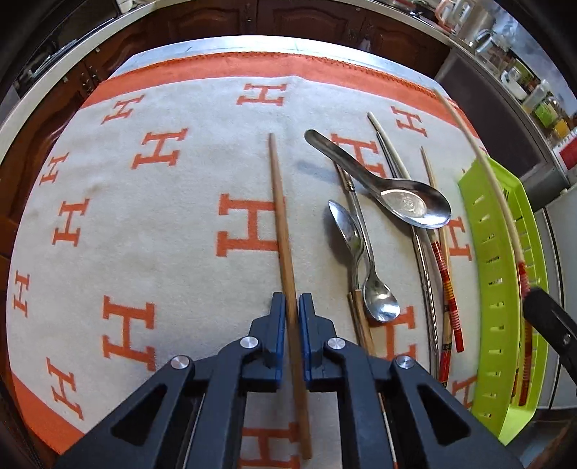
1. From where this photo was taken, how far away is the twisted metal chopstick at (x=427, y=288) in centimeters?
The camera is 13.7 centimeters from the twisted metal chopstick at (x=427, y=288).
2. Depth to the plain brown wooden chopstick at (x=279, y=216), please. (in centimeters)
I'd say 14.5 centimeters.
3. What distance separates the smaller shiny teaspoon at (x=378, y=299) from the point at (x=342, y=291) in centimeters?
About 2.4 centimeters apart.
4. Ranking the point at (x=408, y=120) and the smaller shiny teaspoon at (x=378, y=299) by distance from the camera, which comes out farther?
The more distant is the point at (x=408, y=120).
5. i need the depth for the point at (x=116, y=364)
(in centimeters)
Looks like 9.9 centimeters.
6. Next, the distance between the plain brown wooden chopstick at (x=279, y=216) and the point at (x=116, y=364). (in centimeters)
It comes to 15.4 centimeters.
